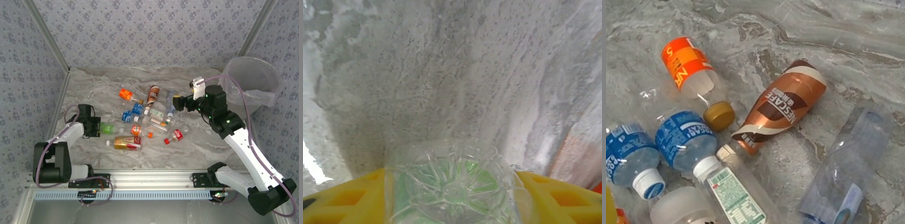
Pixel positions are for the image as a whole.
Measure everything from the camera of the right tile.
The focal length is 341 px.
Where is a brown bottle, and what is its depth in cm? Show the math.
Pixel: (780, 105)
Opposite edges: (740, 146), (817, 70)
Size in the image = √((817 - 740)² + (146 - 70)²) = 108 px
Physical size ≈ 13.6 cm
Depth = focal length · physical size / size in the image = 341 · 13.6 / 108 = 42.9 cm
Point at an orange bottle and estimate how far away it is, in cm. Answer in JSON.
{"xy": [688, 62], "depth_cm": 47.6}
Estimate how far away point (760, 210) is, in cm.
33.3
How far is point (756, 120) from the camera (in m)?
0.42
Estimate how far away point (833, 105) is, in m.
0.47
